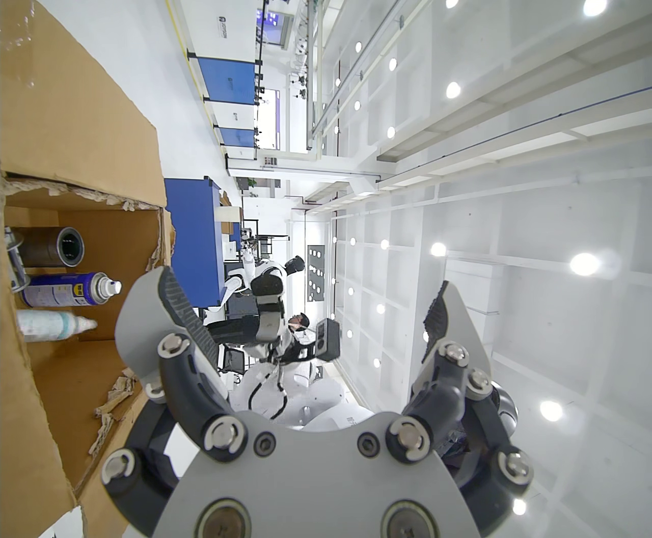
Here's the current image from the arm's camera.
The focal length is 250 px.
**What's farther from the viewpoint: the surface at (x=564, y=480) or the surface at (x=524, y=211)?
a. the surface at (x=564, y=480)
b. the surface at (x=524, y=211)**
b. the surface at (x=524, y=211)

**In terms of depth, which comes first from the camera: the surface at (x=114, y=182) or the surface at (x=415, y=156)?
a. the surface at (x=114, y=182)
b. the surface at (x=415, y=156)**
a. the surface at (x=114, y=182)

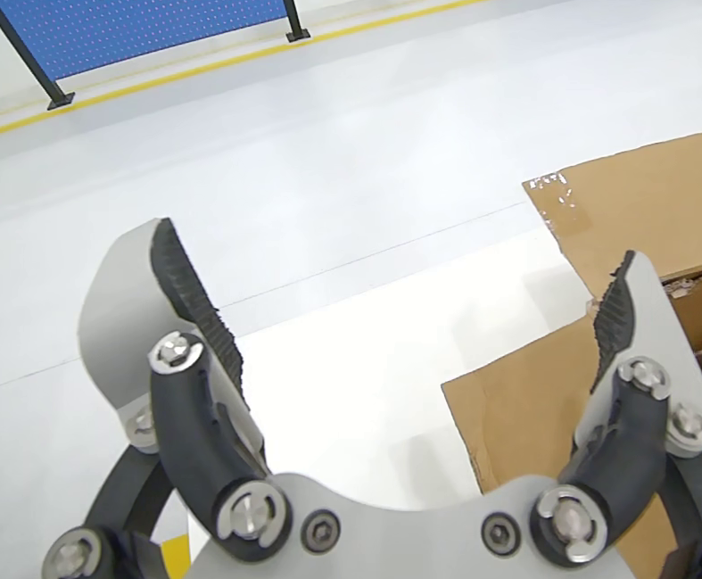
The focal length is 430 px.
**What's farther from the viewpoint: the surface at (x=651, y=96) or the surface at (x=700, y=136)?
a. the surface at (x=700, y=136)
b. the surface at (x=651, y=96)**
b. the surface at (x=651, y=96)

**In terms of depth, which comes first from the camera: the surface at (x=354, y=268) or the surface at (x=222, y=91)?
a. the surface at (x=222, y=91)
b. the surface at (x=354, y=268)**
b. the surface at (x=354, y=268)

